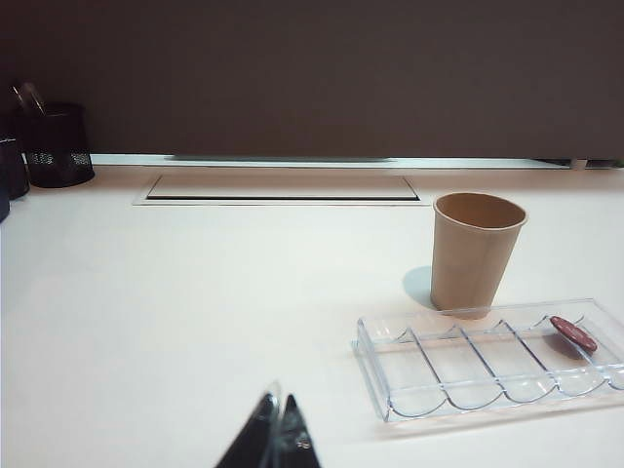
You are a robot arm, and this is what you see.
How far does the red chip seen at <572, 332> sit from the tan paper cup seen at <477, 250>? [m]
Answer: 0.100 meters
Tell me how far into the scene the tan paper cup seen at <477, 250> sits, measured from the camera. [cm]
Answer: 34.2 centimeters
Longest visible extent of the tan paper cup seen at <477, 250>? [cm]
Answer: 10.1 centimeters
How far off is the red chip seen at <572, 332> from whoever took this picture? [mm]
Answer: 347 millimeters
